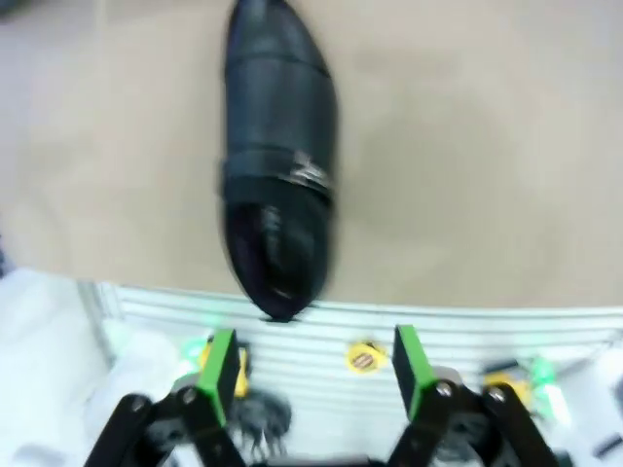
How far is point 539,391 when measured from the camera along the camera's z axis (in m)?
0.509

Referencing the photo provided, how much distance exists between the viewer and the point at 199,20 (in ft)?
0.876

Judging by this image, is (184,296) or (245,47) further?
(184,296)

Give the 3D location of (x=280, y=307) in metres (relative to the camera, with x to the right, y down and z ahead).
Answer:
(-0.023, 0.052, 0.264)

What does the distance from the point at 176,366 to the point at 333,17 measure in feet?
1.924

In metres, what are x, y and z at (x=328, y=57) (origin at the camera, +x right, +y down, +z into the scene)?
(0.014, -0.152, 0.269)

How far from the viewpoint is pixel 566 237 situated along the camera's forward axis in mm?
295

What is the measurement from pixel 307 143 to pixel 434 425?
0.207 meters

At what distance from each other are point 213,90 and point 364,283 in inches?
9.28

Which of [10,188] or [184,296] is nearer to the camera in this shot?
[10,188]

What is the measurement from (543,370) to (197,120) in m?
0.658

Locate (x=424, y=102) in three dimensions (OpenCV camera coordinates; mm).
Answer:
(95, -115, 272)

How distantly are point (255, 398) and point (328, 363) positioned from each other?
176 millimetres

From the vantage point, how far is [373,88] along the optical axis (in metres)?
0.274

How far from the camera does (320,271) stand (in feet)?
0.878

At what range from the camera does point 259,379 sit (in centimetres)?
62.8

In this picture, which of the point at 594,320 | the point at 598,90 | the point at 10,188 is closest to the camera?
the point at 598,90

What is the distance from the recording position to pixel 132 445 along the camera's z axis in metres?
0.081

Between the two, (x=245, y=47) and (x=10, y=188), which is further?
(x=10, y=188)

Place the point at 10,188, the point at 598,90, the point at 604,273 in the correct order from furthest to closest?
the point at 10,188 > the point at 604,273 > the point at 598,90

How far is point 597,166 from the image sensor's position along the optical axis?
260 mm

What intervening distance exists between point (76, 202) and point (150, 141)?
14.6 cm

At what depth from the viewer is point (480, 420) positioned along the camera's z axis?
0.311ft
